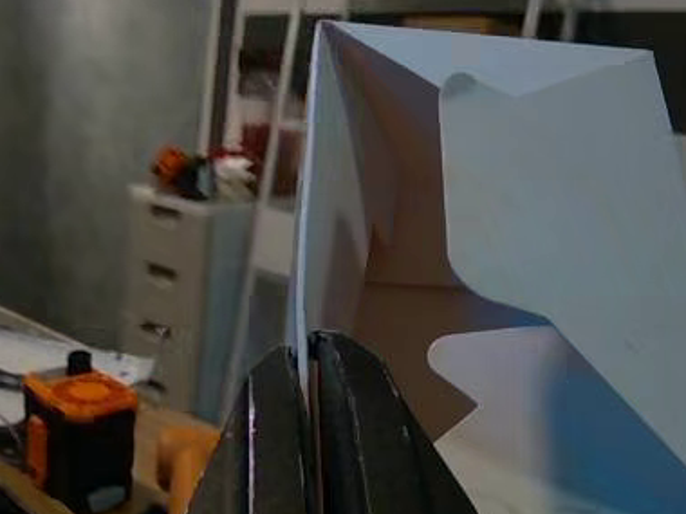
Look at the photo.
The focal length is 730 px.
Prompt: Tell which is farther away: the spot at pixel column 412, row 442 or the white folded carton at column 520, row 357.
Response: the white folded carton at column 520, row 357

Prompt: distance camera the spot at pixel column 432, row 457
(Unit: cm)
Response: about 7.8 centimeters

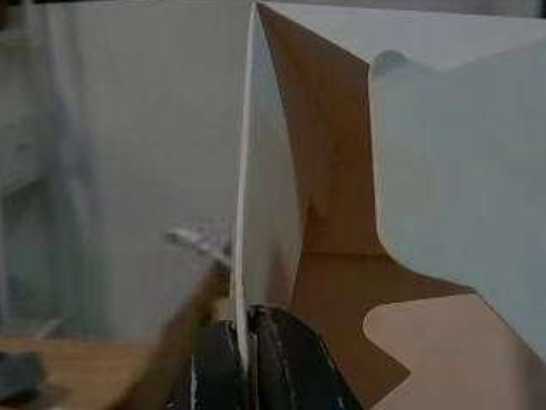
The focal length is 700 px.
Prompt: Tell which is farther away: the spot at pixel column 256, row 324 or the spot at pixel column 522, row 109.
Response: the spot at pixel column 522, row 109

Prompt: distance camera the spot at pixel column 275, row 355
(Unit: cm)
Response: about 8.8 centimeters

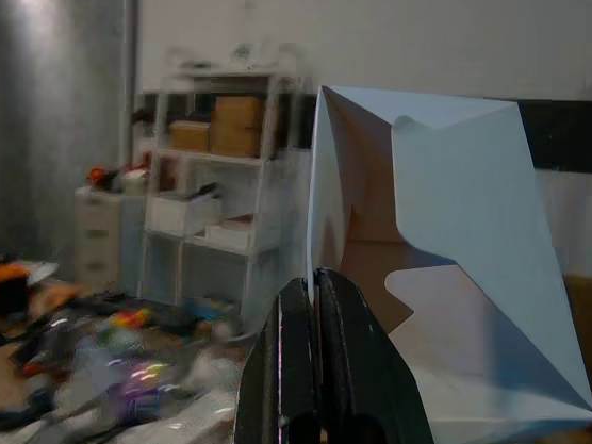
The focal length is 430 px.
Prompt: Tell which is farther away: the spot at pixel column 130, row 440 or the spot at pixel column 551, row 307.
Response: the spot at pixel column 130, row 440

Prompt: distance camera the spot at pixel column 518, row 184
(Unit: cm)
Response: about 14.5 centimeters

